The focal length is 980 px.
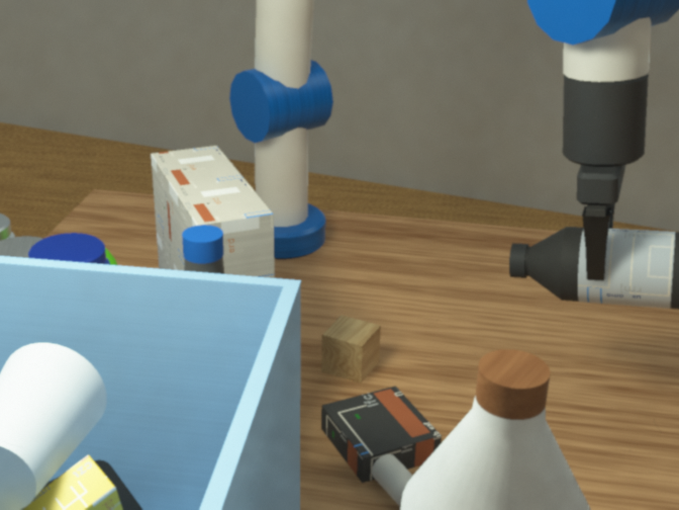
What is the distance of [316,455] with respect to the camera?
0.851 metres

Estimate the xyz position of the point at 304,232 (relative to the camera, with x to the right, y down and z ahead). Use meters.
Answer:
(-0.042, -0.027, 1.176)

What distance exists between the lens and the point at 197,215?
775mm

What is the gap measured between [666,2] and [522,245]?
23.0 cm

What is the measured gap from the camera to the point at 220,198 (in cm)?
80.5

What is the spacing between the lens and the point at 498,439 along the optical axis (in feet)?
1.363

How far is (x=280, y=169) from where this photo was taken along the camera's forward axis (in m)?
1.151

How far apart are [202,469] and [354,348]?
236 millimetres

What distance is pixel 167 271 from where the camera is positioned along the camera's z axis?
0.681 meters

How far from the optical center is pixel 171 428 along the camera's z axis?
734 millimetres

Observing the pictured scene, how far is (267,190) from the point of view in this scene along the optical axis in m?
1.168

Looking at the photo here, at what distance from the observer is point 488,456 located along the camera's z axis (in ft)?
1.367

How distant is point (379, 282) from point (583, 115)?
425 millimetres

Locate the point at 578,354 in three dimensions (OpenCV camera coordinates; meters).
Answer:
(0.245, 0.102, 1.008)

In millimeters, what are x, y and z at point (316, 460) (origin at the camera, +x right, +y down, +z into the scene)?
(-20, 178, 845)

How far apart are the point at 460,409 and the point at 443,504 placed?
497mm

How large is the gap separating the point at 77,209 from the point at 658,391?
30.33 inches
